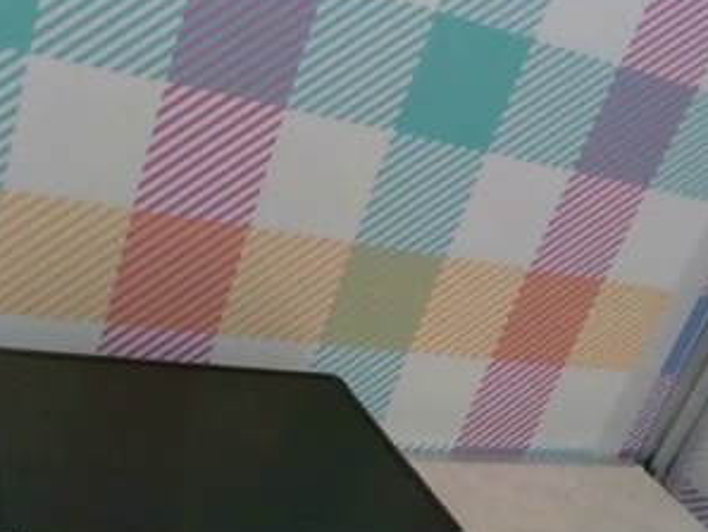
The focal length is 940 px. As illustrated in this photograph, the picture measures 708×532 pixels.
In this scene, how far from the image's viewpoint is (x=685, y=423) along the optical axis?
95.7 centimetres

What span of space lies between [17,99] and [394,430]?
430mm

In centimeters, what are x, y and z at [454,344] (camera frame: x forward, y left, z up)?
(80.7, -8.3, -6.7)

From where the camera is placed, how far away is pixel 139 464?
52.5 centimetres

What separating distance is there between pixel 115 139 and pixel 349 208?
0.186 m

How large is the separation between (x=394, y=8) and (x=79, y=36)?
0.214 meters

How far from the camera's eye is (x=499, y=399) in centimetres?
86.2

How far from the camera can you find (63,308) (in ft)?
2.052

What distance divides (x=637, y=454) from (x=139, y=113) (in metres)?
0.646

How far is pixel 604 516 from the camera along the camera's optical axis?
0.808 m

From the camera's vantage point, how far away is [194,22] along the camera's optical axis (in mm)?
587

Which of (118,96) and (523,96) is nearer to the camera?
(118,96)

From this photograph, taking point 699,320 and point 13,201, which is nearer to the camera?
point 13,201

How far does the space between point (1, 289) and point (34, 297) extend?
2.3 cm

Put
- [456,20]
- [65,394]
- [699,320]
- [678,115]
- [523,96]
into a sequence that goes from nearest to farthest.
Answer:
[65,394] → [456,20] → [523,96] → [678,115] → [699,320]

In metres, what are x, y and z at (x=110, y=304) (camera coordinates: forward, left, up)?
(0.641, 0.171, -0.027)

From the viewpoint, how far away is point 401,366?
79.0cm

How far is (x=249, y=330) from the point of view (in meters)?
0.703

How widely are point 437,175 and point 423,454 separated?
26.0 cm

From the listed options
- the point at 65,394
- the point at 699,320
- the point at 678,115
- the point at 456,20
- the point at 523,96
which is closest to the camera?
the point at 65,394

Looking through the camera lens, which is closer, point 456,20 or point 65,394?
point 65,394

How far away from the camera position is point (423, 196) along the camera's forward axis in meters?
0.725

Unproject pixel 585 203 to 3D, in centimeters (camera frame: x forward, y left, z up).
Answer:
(80.5, -18.9, 5.0)
